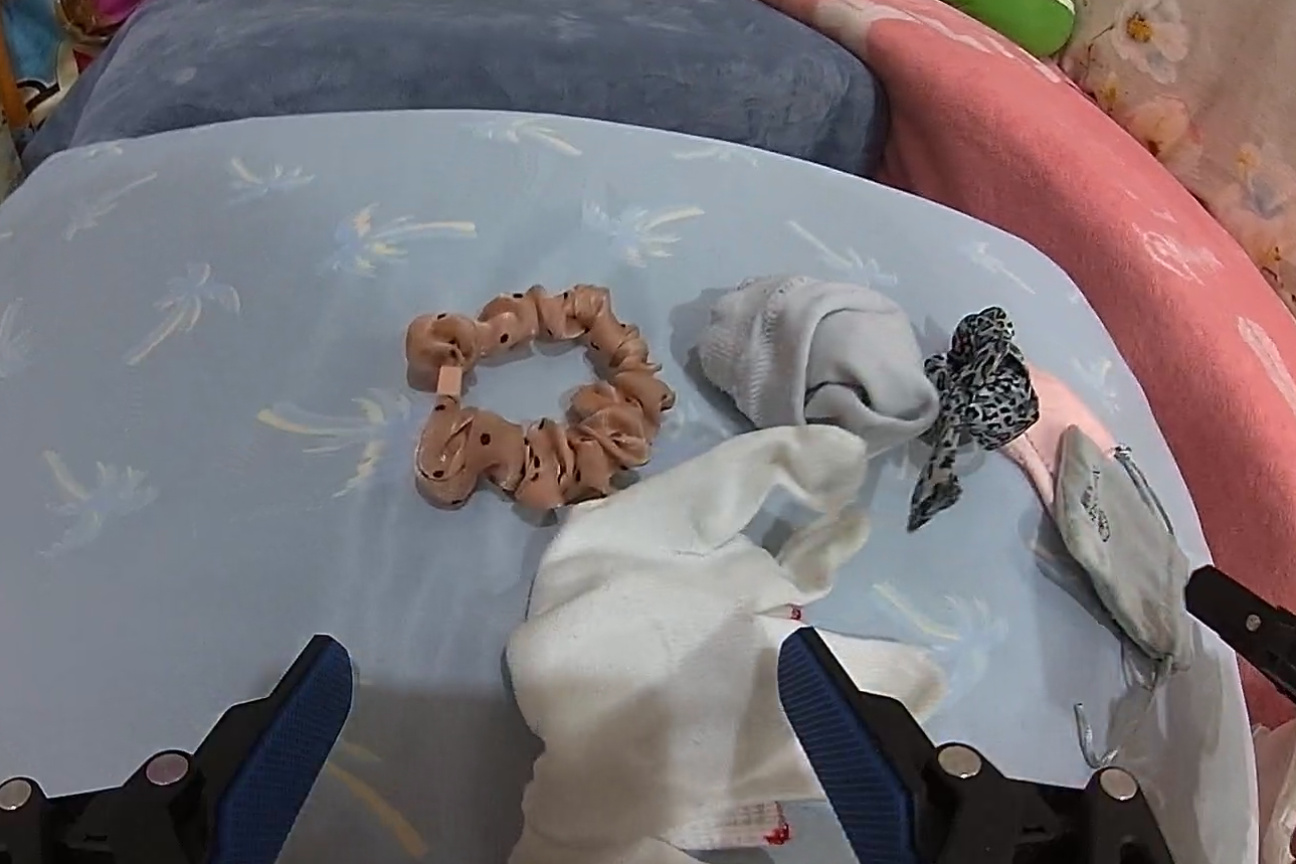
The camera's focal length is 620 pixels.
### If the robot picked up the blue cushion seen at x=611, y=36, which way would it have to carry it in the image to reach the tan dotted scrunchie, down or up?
Down

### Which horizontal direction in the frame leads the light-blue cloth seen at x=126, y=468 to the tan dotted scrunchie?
Right

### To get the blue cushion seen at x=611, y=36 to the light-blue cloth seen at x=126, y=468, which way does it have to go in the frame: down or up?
Down

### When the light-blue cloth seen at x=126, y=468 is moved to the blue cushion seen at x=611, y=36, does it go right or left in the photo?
Right

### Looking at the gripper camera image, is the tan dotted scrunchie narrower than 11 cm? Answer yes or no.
Yes

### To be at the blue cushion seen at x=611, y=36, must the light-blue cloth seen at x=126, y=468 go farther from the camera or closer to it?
Farther

